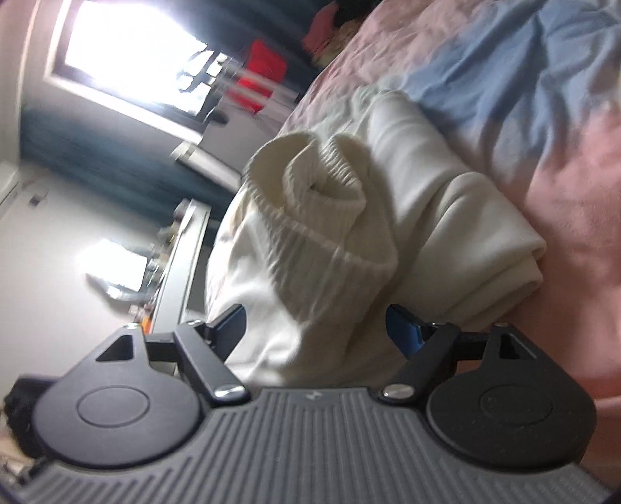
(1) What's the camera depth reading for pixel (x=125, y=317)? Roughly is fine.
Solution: Approximately 148 cm.
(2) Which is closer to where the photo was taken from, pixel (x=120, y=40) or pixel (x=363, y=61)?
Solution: Pixel (x=363, y=61).
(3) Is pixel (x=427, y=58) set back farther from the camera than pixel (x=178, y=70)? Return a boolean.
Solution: false
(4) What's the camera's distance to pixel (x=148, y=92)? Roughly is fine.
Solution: Around 136 cm.
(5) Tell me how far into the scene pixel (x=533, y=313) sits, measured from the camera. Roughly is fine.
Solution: Its depth is about 13 cm.
